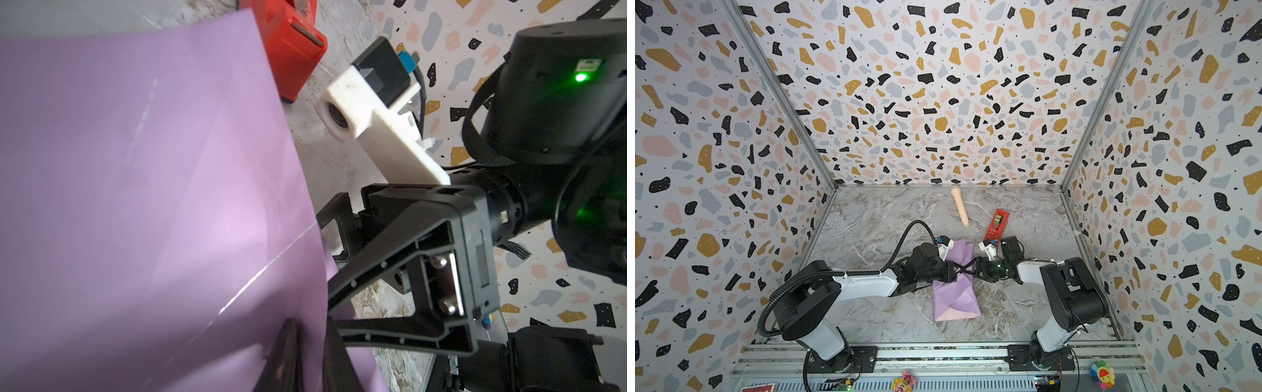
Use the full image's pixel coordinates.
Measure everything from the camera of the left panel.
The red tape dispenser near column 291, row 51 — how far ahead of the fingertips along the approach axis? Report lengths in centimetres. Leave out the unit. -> 15.5
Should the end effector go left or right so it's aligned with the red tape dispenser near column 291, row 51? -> left
